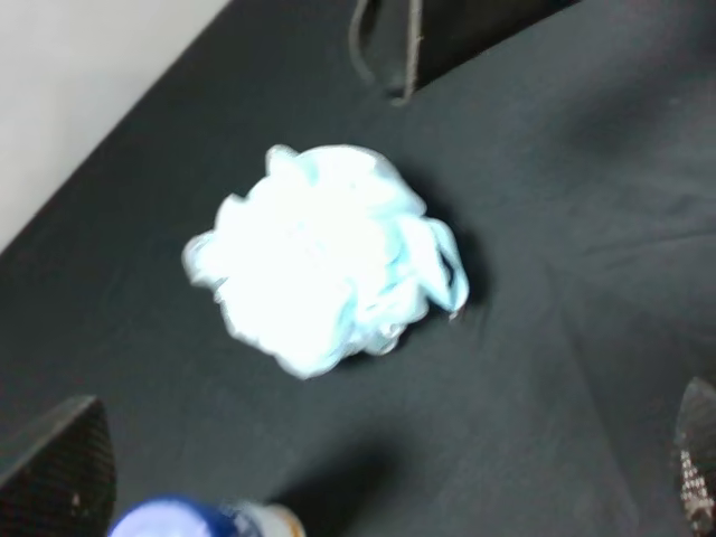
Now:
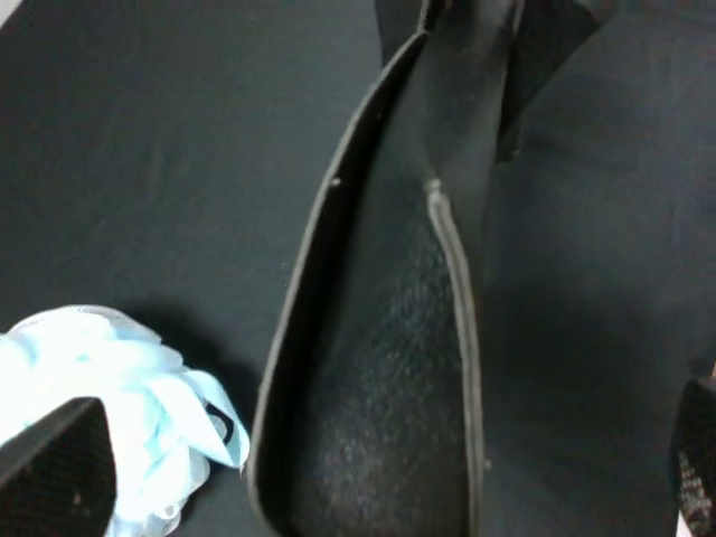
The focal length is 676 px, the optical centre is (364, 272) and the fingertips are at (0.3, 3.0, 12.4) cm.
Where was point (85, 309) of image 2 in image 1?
[357, 148]
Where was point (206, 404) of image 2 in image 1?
[438, 250]
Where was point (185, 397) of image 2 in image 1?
[424, 238]
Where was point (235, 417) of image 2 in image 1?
[459, 265]
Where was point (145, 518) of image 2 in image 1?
[372, 330]
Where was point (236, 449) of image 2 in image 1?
[454, 293]
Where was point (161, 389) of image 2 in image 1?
[405, 226]
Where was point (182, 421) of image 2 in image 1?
[417, 258]
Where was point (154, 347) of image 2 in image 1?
[406, 190]
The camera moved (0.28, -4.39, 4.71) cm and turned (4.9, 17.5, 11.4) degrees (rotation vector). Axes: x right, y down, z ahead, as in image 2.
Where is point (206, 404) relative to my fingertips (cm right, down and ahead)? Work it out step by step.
Same point in image 1: (438, 250)
Lens distortion: small
Without the rotation = (438, 250) rotated by (-4.9, -17.5, -11.4) degrees = (231, 314)
Disparity in y = 314 − 404 = -90 px
Pixels from centre = 314 − 272 = 42 px
Depth = (focal length × move down − pixels from centre × move ahead) ÷ disparity = (676 × (-4.39) − 42 × 4.71) ÷ (-90) = (-2967.64 − 197.82) ÷ (-90) = -3165.46 ÷ (-90) = 35.2 cm
Right of the camera = (x − centre x) × depth ÷ focal length = (206 − 364) × 35.2 ÷ 676 = -8.2 cm
Down from the camera = (y − centre y) × depth ÷ focal length = (404 − 272) × 35.2 ÷ 676 = 6.9 cm
From the fingertips = (right, down, depth) − fingertips = (-8.2, 6.9, 35.2) − (0.3, 3.0, 12.4) = (-8.5, 3.9, 22.8) cm
Between the fingers? no
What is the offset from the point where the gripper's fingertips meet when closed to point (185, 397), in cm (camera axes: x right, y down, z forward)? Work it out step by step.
Same point in image 1: (424, 238)
Lens distortion: small
Without the rotation = (424, 238) rotated by (-4.9, -17.5, -11.4) degrees = (214, 305)
Disparity in y = 305 − 397 = -92 px
Pixels from centre = 305 − 272 = 33 px
Depth = (focal length × move down − pixels from centre × move ahead) ÷ disparity = (676 × (-4.39) − 33 × 4.71) ÷ (-92) = (-2967.64 − 155.43) ÷ (-92) = -3123.07 ÷ (-92) = 33.9 cm
Right of the camera = (x − centre x) × depth ÷ focal length = (185 − 364) × 33.9 ÷ 676 = -9.0 cm
Down from the camera = (y − centre y) × depth ÷ focal length = (397 − 272) × 33.9 ÷ 676 = 6.3 cm
From the fingertips = (right, down, depth) − fingertips = (-9.0, 6.3, 33.9) − (0.3, 3.0, 12.4) = (-9.3, 3.3, 21.5) cm
Between the fingers? no
